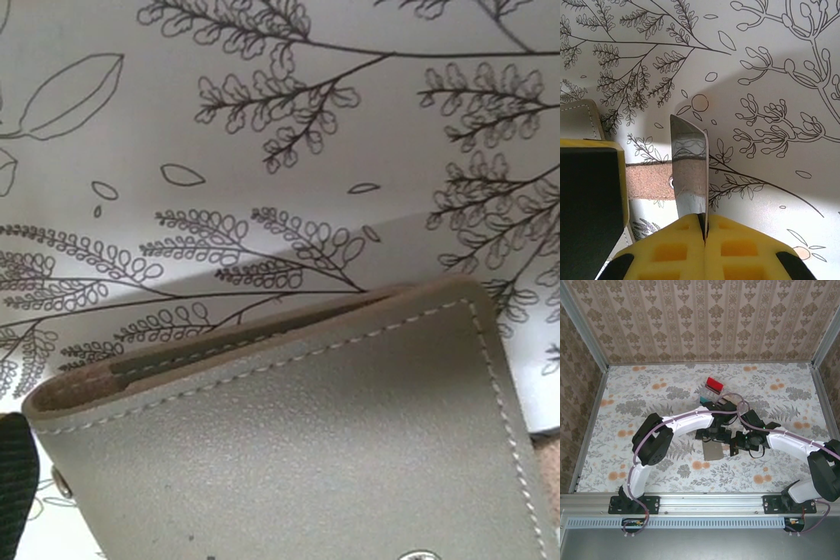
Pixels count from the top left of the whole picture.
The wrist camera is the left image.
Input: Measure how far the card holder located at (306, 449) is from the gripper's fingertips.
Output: I'd put it at 6 mm.
